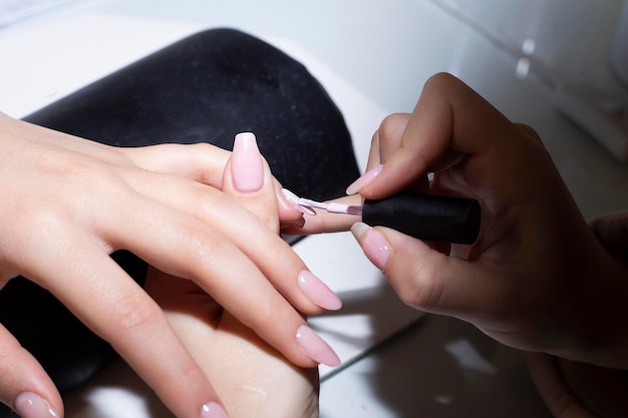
Estimate the actual length of the nail polish brush at (x=416, y=215).
=> It's 60 mm long.
How wide must the gripper open to fit around the nail polish brush at (x=416, y=215)?
=> roughly 14 mm
